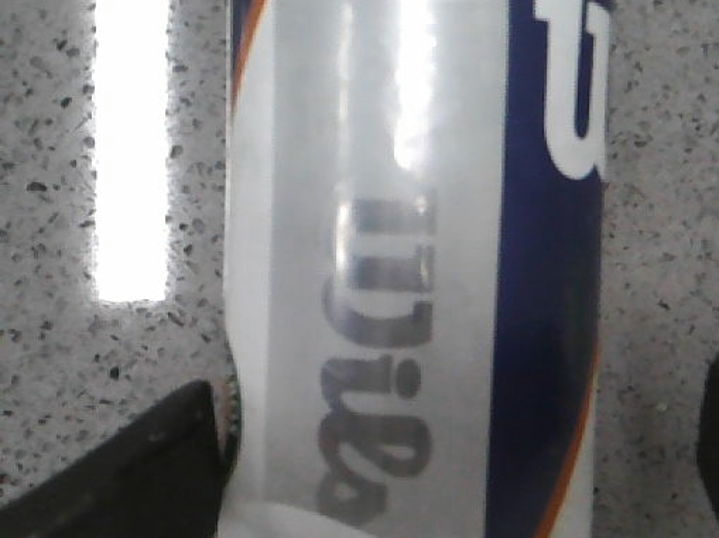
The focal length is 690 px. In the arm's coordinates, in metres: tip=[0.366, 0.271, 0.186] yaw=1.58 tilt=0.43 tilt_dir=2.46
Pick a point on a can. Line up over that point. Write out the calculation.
Can: pixel (421, 51)
Where the gripper would land: (465, 424)
Error right in the image ≈ -0.013 m
Error up in the image ≈ 0.054 m
Image right, in the arm's axes = (cos(yaw), sin(yaw)) = (cos(1.58), sin(1.58)) = (-0.009, 1.000)
Image up, in the arm's axes = (-sin(yaw), cos(yaw)) = (-1.000, -0.009)
Move = error right × image right + error up × image up = -0.013 × (-0.009, 1.000) + 0.054 × (-1.000, -0.009) = (-0.054, -0.013) m
Target = tip + move = (0.366, 0.271) + (-0.054, -0.013) = (0.312, 0.258) m
Distance to move = √((-0.054)² + (-0.013)²) = 0.056 m
Already lined up (within 0.02 m)? 0.056 ≥ 0.02, so no
